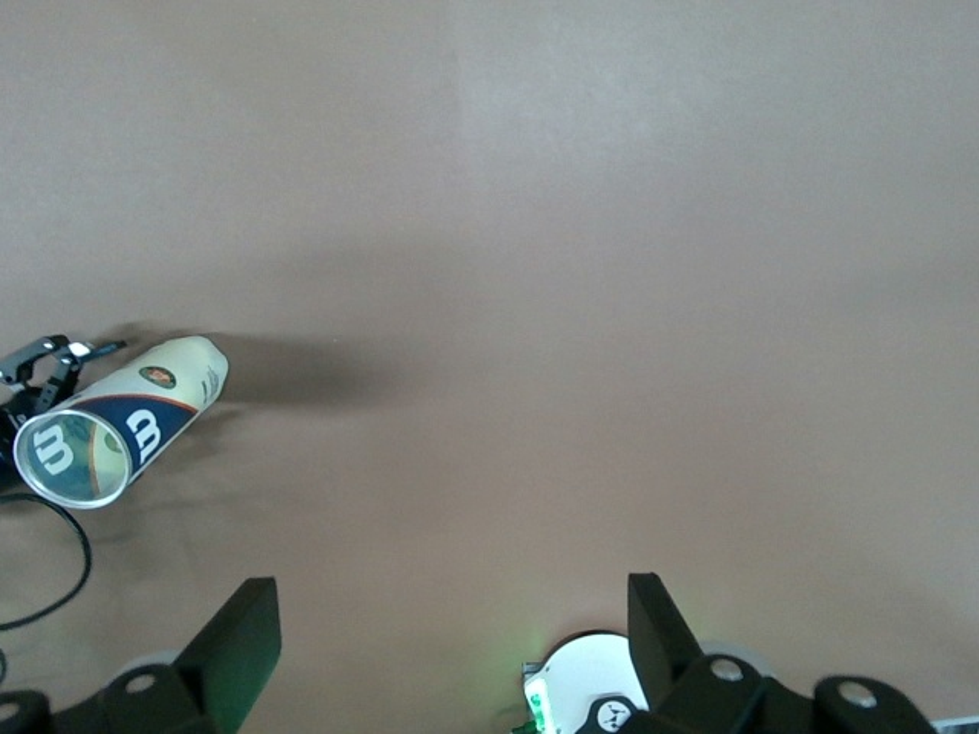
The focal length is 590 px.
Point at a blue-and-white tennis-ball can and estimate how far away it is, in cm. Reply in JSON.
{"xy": [83, 450], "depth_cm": 46.5}
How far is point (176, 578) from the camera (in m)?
0.682
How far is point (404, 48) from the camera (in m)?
0.521
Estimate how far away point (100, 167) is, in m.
0.538
